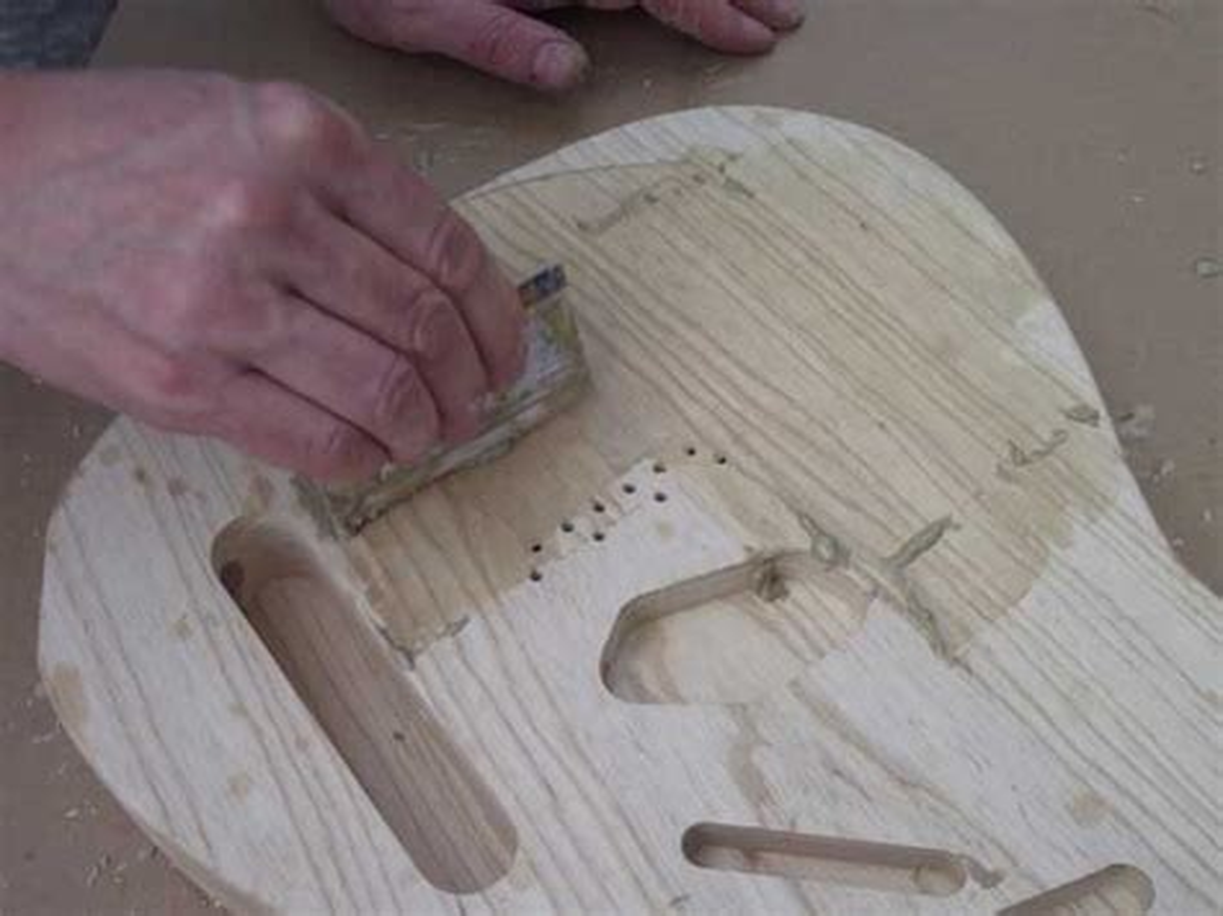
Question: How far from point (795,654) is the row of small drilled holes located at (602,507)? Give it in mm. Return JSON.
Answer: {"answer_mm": 63}

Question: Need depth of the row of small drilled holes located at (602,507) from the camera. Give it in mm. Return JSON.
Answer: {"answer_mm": 651}

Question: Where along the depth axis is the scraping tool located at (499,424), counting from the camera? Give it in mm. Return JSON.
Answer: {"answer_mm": 655}

